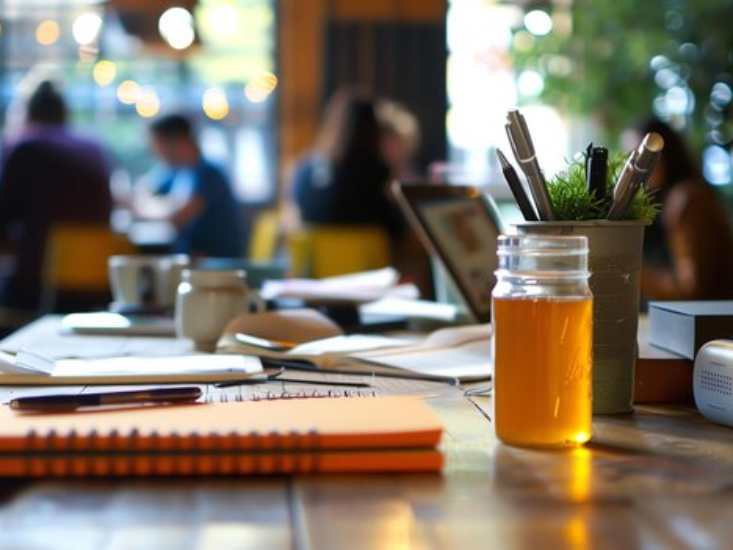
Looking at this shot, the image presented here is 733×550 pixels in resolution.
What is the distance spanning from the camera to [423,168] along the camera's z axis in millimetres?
7348

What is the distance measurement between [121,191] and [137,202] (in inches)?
39.3

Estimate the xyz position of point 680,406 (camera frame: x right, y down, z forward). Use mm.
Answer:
(314, 132, 1216)

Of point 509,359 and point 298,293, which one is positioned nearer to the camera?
point 509,359

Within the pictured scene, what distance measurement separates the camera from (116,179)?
24.5ft

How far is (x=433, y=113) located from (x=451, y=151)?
0.97 feet

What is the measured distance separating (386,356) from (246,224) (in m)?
5.97

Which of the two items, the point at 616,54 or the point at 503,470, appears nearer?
the point at 503,470

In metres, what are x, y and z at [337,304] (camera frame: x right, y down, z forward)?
(-0.05, 0.05, 2.07)

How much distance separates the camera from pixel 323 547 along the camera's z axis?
706mm

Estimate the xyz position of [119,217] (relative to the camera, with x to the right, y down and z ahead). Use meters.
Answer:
(-1.37, -0.32, 6.68)

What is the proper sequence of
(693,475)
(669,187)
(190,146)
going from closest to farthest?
(693,475)
(669,187)
(190,146)

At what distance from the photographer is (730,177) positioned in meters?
5.98

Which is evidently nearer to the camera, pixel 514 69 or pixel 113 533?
pixel 113 533

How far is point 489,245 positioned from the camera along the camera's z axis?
1.97m

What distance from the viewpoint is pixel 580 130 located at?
772 centimetres

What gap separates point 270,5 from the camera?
7.36 meters

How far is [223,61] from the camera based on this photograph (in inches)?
290

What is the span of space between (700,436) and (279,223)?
4772 millimetres

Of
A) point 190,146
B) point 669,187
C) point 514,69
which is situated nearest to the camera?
point 669,187

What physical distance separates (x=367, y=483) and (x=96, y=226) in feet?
12.1

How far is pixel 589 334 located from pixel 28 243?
388cm

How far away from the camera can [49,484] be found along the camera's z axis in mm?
849
